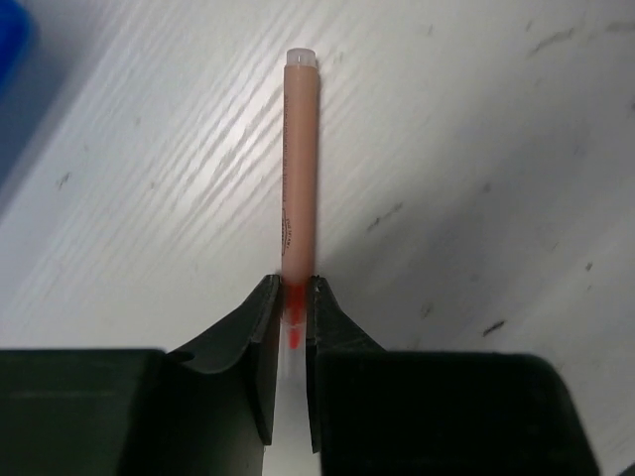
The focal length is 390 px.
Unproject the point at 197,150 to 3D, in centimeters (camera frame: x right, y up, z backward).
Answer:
(-4.2, 3.4, -14.5)

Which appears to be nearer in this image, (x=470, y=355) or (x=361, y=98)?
(x=470, y=355)

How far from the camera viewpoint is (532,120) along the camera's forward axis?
133mm

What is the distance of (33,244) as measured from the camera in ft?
0.519

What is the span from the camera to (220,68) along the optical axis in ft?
0.453

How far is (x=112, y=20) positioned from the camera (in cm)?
13.8

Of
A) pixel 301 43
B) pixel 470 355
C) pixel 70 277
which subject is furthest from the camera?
pixel 70 277

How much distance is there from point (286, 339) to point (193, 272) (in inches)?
1.79

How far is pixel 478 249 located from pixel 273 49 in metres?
0.103

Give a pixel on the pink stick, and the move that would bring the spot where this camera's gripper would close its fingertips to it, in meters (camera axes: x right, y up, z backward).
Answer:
[300,169], offset (0.002, 0.042, 0.013)

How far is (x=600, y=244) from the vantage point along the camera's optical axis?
0.139 meters

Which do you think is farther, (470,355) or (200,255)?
(200,255)

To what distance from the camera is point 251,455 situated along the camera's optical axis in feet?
0.241

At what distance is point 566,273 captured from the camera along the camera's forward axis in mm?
142

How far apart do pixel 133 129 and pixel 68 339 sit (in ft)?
0.309

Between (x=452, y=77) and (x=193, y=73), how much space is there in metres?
0.091

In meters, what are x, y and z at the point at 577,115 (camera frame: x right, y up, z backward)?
(0.091, 0.043, -0.131)

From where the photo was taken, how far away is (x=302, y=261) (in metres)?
0.144
